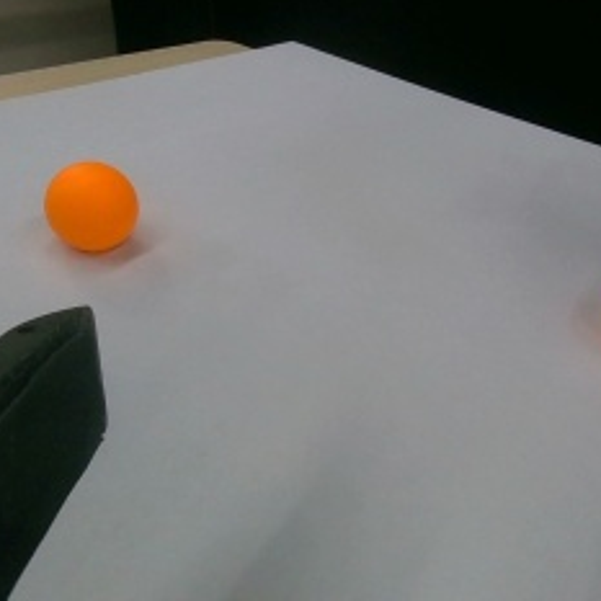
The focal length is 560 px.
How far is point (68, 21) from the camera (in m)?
1.525
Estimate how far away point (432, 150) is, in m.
0.406
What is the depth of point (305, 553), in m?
0.161
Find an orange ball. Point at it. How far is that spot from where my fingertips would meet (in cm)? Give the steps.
Where the fingertips would meet: pixel (357, 328), depth ≈ 11.4 cm
Orange ball: pixel (91, 199), depth ≈ 23.9 cm
Ahead = object depth - fingertip depth = 23.9 - 11.4 = 12.5 cm
Right of the fingertips ≈ -10.3 cm
Down from the fingertips ≈ -4.7 cm
Straight-line distance = sqrt(ahead^2 + right^2 + down^2) = sqrt(12.5^2 + (-10.3)^2 + (-4.7)^2) = 16.9 cm
